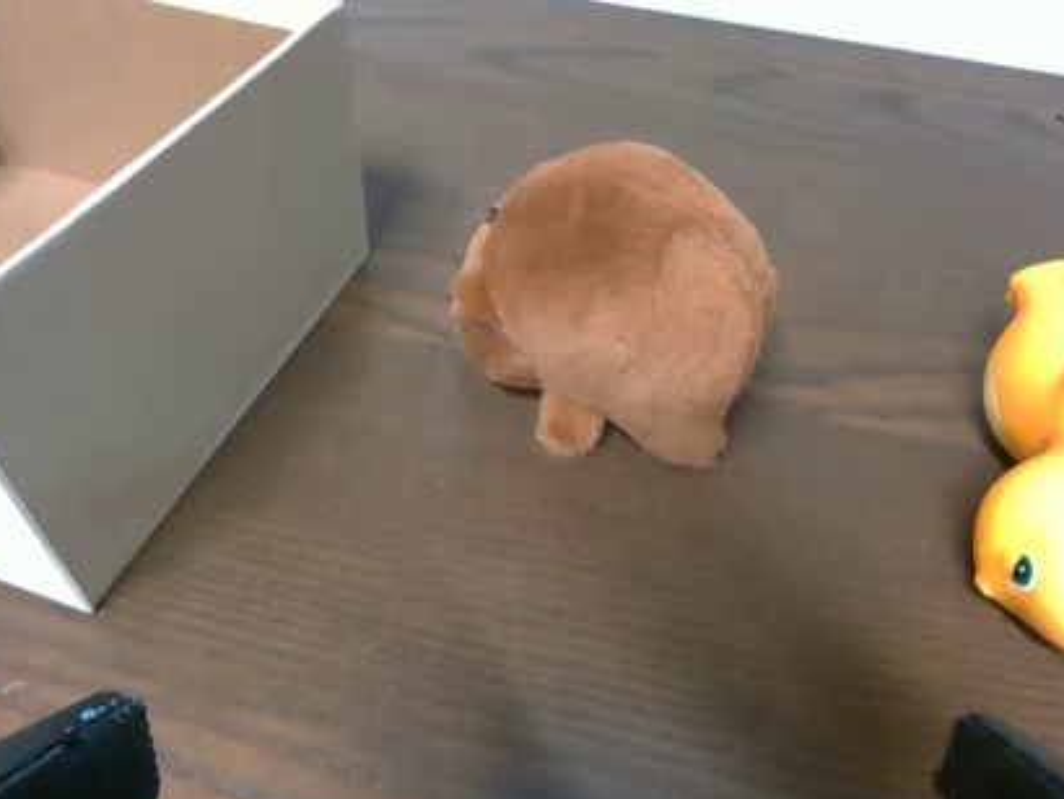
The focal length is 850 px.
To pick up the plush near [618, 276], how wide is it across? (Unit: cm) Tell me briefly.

Best guess: 9.8 centimeters.

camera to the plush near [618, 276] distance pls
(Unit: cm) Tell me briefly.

Roughly 24.4 centimeters from the viewpoint.

